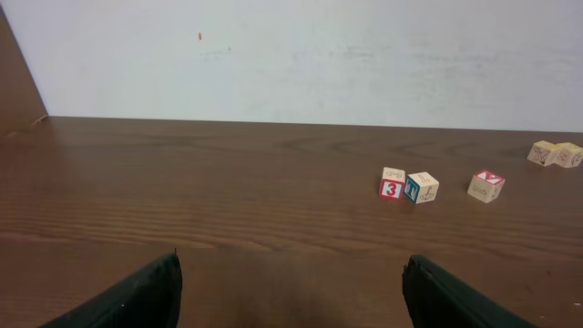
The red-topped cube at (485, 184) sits 38.9 cm from the camera.
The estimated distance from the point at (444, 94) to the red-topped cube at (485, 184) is 24.7 cm.
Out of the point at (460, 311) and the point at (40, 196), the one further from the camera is the point at (40, 196).
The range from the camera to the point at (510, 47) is 52.5 cm.
